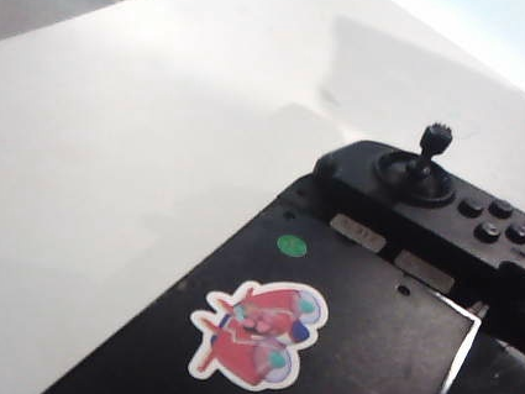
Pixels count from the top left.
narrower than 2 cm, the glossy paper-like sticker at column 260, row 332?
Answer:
nope
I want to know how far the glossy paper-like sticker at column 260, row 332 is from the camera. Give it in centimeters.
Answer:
The camera is 16.0 cm from the glossy paper-like sticker at column 260, row 332.
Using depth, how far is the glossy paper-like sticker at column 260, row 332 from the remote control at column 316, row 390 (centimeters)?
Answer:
Approximately 2.2 cm.
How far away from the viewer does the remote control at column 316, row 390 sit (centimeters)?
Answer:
Close to 15.2 cm.
